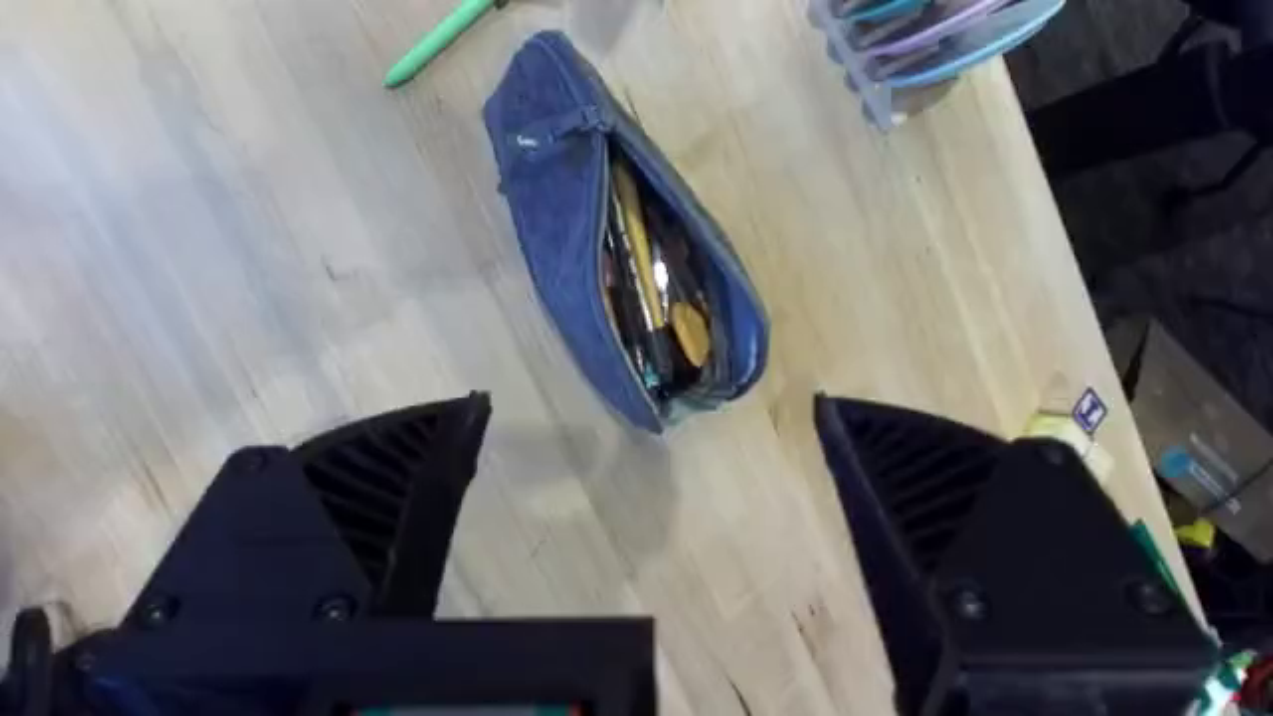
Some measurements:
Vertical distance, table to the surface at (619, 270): 3cm
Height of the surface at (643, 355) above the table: 3cm
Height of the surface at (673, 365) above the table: 3cm
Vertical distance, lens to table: 44cm
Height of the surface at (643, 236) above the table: 4cm
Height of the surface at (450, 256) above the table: 0cm
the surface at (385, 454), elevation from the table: 31cm
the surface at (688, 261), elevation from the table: 4cm
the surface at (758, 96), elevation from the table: 0cm
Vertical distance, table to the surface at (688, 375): 3cm
